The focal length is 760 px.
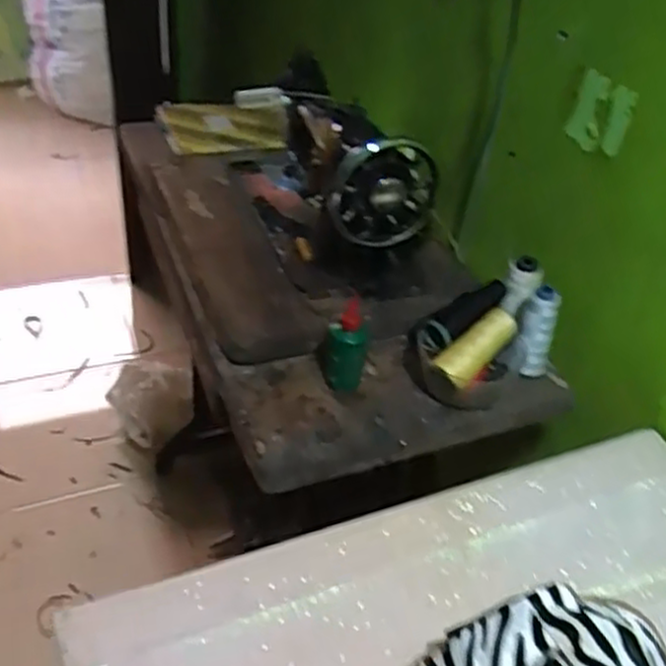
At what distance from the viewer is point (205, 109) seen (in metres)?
1.413

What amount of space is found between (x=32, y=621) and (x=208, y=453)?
488 mm

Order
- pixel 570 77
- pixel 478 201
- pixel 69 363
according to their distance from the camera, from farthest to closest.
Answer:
pixel 69 363 → pixel 478 201 → pixel 570 77

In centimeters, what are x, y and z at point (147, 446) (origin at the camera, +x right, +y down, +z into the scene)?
(-41.4, 25.3, 174.6)

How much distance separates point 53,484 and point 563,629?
4.522 feet

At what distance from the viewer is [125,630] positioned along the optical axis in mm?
605

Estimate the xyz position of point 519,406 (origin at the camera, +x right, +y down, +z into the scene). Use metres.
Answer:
(0.213, 0.083, 0.854)

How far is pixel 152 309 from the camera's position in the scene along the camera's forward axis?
212.3 centimetres

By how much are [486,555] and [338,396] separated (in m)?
0.253

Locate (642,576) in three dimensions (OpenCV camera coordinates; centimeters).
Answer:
(28.0, 22.0, 67.6)

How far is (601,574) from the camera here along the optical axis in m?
0.668

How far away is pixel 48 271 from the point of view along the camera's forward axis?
2.638m

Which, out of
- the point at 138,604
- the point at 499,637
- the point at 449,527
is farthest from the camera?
the point at 449,527

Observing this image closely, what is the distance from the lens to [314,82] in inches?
39.48

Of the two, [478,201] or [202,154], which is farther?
[202,154]

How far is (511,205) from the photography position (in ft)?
3.412

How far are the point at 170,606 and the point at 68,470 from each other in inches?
46.96

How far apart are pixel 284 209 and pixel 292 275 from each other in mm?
151

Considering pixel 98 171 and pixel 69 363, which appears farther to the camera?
pixel 98 171

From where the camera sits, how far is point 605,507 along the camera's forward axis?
0.723 meters

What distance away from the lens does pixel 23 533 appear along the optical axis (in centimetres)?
158.5

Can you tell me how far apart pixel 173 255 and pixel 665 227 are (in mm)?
633

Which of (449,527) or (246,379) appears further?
(246,379)
